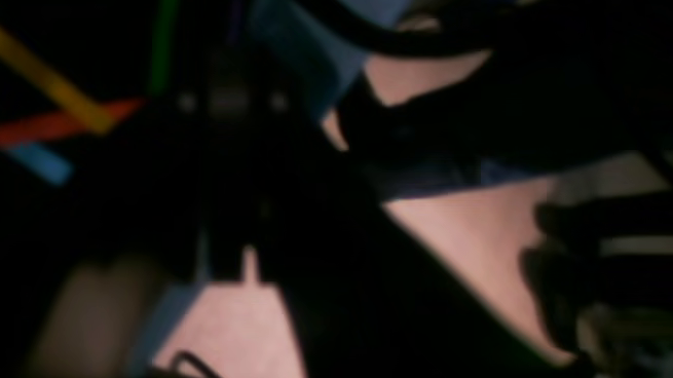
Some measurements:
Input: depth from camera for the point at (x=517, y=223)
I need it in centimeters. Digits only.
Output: 166.3
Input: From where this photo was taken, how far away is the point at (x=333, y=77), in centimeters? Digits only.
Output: 27.1
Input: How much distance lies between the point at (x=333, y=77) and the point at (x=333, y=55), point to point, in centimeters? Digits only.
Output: 1.0
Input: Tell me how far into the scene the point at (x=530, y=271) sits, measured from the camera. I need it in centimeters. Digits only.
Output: 167.4
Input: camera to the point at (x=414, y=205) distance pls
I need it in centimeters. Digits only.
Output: 140.1
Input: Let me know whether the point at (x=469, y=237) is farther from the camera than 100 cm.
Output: yep
